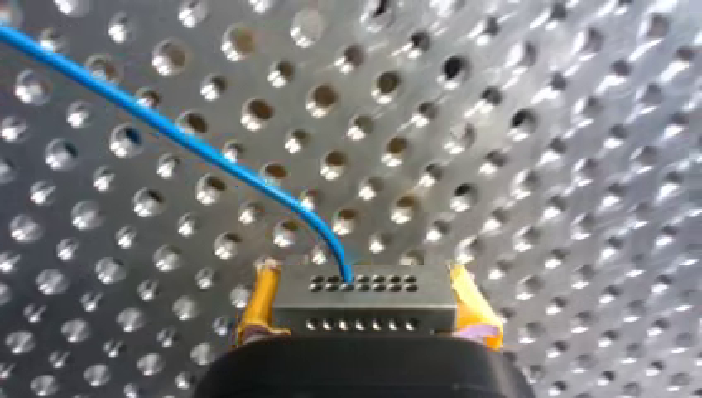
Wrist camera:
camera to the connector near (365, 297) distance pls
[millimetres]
about 113 mm
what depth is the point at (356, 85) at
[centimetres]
about 15.0 cm
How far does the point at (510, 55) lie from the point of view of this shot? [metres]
about 0.150 m
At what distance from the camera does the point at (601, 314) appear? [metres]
about 0.190 m
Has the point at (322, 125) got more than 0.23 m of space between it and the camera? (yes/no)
no
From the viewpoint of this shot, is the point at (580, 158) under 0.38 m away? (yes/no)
yes
